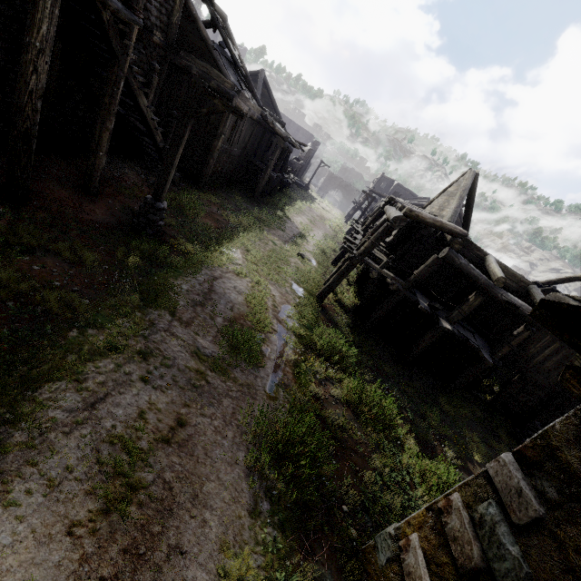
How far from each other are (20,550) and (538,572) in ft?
16.4

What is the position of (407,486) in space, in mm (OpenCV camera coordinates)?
(2681, 4496, 6676)

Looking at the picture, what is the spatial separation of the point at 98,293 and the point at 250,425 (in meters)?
4.29

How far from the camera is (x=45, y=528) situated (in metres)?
3.01

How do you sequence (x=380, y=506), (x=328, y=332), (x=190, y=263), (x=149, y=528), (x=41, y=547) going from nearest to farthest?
(x=41, y=547) < (x=149, y=528) < (x=380, y=506) < (x=190, y=263) < (x=328, y=332)

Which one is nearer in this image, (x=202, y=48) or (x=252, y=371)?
(x=252, y=371)

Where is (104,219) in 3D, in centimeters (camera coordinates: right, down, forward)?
(-572, -220, 895)

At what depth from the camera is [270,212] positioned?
71.0 feet

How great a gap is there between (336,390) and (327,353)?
1449 mm

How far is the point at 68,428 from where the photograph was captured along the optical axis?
3.86m

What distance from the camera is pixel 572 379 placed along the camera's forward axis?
3055mm

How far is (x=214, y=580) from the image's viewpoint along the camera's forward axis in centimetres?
341

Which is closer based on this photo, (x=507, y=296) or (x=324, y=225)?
(x=507, y=296)

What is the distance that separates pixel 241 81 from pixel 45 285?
17648 millimetres

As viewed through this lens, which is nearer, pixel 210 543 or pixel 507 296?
pixel 210 543

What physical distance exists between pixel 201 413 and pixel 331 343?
5.80m

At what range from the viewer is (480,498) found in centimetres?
357

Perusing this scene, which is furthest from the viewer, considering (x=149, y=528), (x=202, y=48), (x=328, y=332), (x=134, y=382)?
(x=202, y=48)

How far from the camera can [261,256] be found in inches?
530

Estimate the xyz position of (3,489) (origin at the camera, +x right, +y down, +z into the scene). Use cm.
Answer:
(-304, 211, 307)

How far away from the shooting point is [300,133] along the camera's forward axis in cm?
5781

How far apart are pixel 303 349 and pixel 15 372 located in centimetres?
651

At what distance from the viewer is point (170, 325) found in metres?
6.53
